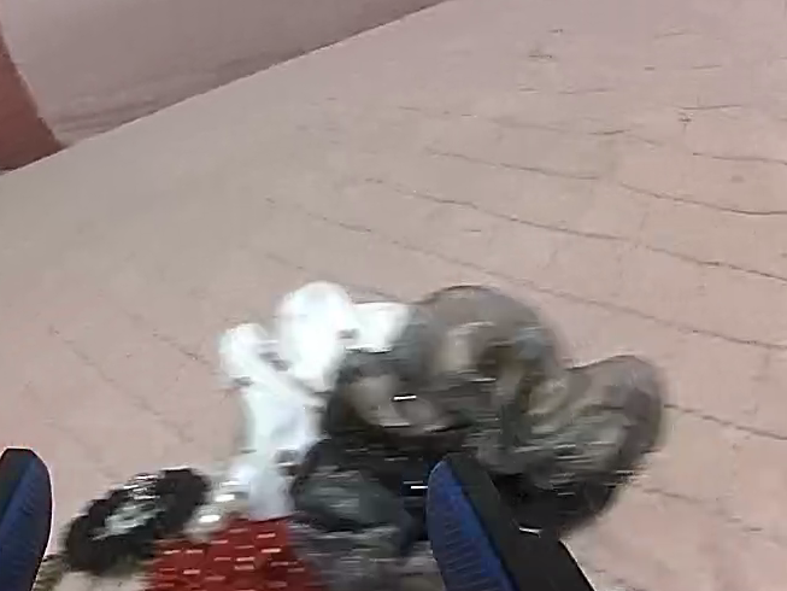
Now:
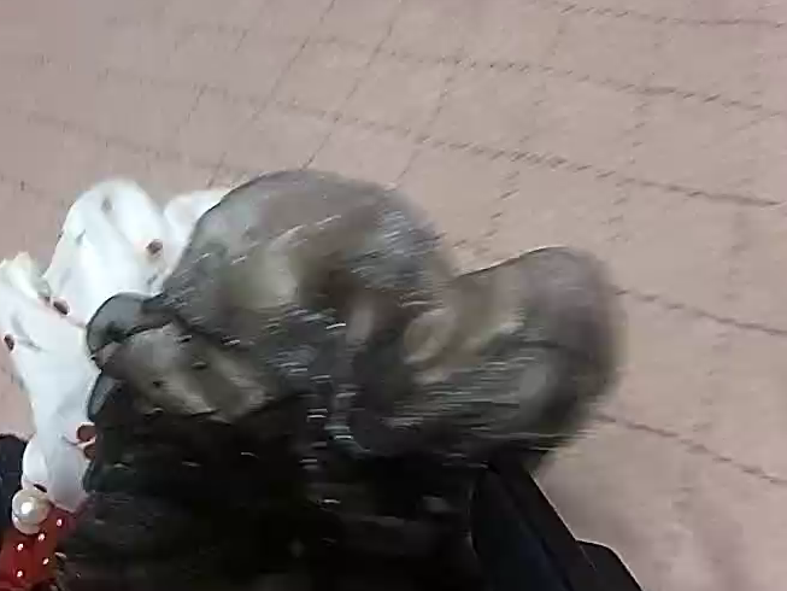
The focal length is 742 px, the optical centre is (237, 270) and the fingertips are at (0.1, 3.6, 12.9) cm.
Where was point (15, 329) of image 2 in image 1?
[248, 373]
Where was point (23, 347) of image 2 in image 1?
[252, 387]
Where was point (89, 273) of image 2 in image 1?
[304, 343]
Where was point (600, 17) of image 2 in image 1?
[678, 204]
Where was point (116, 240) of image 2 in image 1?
[326, 323]
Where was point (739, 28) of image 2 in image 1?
[783, 217]
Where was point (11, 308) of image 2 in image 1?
[244, 358]
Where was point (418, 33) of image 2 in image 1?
[535, 205]
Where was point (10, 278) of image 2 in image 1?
[239, 338]
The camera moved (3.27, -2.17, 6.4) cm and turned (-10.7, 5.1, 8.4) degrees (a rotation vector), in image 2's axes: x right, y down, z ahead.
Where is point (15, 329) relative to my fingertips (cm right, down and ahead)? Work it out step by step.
Match in image 1: (248, 373)
Lens distortion: small
Without the rotation = (248, 373) rotated by (10.7, -5.1, -8.4) degrees = (187, 236)
Shift in x = 187 − 15 = 172 px
Pixels from centre = 187 − 237 = -50 px
Depth = (focal length × move right − pixels from centre × move ahead) ÷ shift = (742 × 3.27 − (-50) × 6.4) ÷ 172 = (2426.34 − (-320)) ÷ 172 = 2746.34 ÷ 172 = 16.0 cm
Right of the camera ≈ -5.0 cm
Down from the camera ≈ 1.3 cm
From the fingertips = (right, down, depth) − fingertips = (-5.0, 1.3, 16.0) − (0.1, 3.6, 12.9) = (-5.1, -2.3, 3.1) cm
Between the fingers? no
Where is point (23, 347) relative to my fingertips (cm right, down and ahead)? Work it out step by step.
Match in image 1: (252, 387)
Lens distortion: small
Without the rotation = (252, 387) rotated by (10.7, -5.1, -8.4) degrees = (193, 249)
Shift in x = 193 − 23 = 170 px
Pixels from centre = 193 − 237 = -44 px
Depth = (focal length × move right − pixels from centre × move ahead) ÷ shift = (742 × 3.27 − (-44) × 6.4) ÷ 170 = (2426.34 − (-281.6)) ÷ 170 = 2707.94 ÷ 170 = 15.9 cm
Right of the camera = (x − centre x) × depth ÷ focal length = (23 − 237) × 15.9 ÷ 742 = -4.6 cm
Down from the camera = (y − centre y) × depth ÷ focal length = (347 − 270) × 15.9 ÷ 742 = 1.6 cm
From the fingertips = (right, down, depth) − fingertips = (-4.6, 1.6, 15.9) − (0.1, 3.6, 12.9) = (-4.7, -2.0, 3.0) cm
Between the fingers? no
